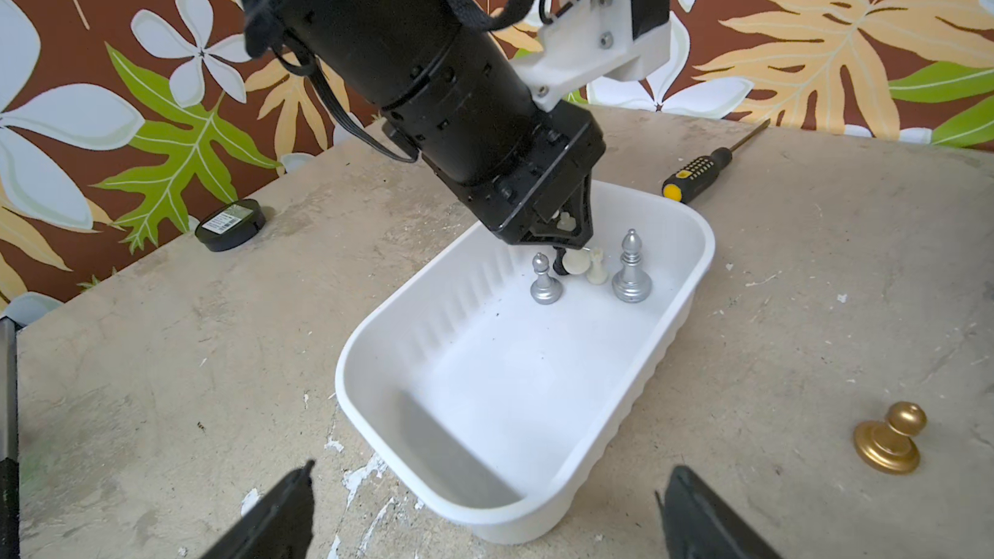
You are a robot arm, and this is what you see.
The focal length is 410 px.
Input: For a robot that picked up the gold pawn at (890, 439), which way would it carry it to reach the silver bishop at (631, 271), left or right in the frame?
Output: left
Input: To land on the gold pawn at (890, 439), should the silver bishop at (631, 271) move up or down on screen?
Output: down
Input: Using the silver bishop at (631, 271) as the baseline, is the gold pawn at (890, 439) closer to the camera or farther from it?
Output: closer
